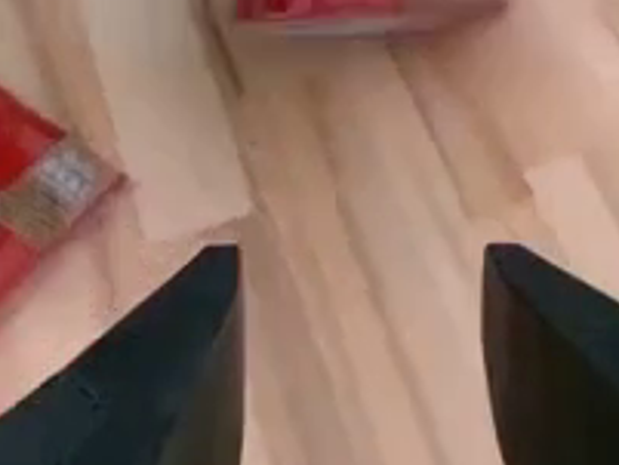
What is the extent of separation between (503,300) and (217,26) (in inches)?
13.35

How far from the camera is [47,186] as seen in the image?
376 mm

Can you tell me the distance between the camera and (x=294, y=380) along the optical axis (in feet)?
1.126

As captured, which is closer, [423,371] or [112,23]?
[423,371]

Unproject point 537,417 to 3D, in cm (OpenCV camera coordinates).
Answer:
(2.0, 1.6, 9.2)

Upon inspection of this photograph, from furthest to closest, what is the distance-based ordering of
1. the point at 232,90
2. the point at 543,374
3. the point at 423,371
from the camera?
1. the point at 232,90
2. the point at 423,371
3. the point at 543,374

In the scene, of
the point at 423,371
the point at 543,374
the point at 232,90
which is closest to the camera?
the point at 543,374

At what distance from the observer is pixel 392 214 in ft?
1.215

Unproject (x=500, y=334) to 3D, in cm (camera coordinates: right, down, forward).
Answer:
(1.9, 1.0, 10.1)

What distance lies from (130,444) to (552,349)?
0.038m

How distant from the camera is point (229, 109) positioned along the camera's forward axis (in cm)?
39.8

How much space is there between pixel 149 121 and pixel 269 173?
0.055 meters

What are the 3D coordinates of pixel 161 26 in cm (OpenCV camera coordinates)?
(-6.4, -8.9, 42.1)

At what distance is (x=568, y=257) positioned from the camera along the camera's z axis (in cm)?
35.8

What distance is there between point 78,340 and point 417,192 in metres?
0.133

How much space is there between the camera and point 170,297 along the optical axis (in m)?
0.091

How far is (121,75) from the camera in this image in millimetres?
409

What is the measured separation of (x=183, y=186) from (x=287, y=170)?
40 millimetres

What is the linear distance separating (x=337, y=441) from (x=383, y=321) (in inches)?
1.74

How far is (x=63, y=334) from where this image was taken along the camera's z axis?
35.6 centimetres

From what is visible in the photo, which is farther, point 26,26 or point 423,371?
point 26,26

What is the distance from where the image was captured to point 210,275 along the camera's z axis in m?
0.097
